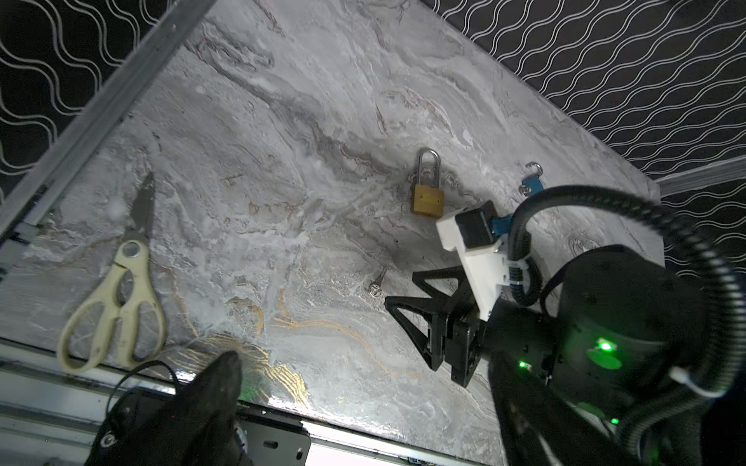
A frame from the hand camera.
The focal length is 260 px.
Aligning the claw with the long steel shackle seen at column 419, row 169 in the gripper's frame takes 96 mm right and 42 mm down.
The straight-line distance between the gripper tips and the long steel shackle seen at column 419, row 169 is 387 mm.
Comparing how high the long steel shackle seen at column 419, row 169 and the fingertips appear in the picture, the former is higher.
